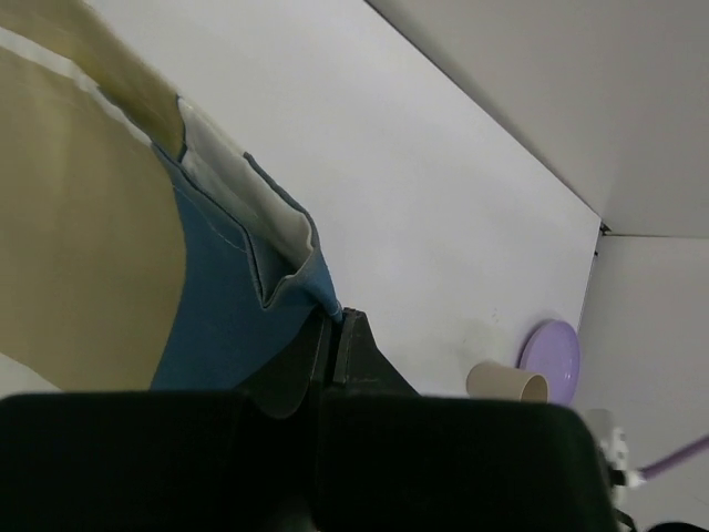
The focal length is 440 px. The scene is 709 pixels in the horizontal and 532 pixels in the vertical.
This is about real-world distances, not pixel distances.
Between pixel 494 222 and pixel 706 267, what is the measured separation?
1.592 ft

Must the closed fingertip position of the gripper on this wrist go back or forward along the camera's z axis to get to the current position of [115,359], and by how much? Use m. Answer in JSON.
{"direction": "forward", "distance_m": 0.202}

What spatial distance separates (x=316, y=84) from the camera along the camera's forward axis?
49.4 centimetres

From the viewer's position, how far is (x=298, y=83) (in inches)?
18.96

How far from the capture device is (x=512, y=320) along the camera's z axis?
76.2cm

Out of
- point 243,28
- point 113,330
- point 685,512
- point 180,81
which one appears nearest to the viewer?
point 113,330

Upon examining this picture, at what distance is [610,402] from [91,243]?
961 millimetres

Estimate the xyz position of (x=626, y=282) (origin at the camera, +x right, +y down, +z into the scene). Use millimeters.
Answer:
(595, 26, 943)

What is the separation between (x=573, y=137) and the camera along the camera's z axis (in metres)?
0.669

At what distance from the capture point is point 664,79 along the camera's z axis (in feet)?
1.610

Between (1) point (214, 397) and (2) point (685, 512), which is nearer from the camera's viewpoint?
(1) point (214, 397)

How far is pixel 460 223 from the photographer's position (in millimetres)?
658

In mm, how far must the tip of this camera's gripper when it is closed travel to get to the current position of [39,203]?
296

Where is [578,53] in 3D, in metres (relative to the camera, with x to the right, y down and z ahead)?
(0.259, -0.250, 0.498)

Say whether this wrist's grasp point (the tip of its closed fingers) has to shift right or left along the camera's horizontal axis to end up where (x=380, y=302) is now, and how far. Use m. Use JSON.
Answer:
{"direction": "right", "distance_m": 0.040}

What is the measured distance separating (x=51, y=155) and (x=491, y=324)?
0.634m

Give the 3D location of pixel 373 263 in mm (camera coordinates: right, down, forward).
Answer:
(25, -9, 566)

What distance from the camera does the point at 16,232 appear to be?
0.319 metres

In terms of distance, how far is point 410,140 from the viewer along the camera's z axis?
58.5 cm

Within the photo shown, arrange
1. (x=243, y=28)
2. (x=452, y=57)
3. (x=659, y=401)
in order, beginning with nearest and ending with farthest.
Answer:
(x=243, y=28)
(x=452, y=57)
(x=659, y=401)

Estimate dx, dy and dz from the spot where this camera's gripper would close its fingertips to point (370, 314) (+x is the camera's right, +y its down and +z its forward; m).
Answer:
(0.027, 0.041, 0.419)

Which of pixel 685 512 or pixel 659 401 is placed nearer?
pixel 685 512

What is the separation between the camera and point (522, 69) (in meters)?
0.556

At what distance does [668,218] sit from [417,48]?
1.992 feet

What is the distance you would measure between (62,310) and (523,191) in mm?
686

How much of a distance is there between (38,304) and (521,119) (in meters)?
0.659

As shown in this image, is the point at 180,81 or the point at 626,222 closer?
the point at 180,81
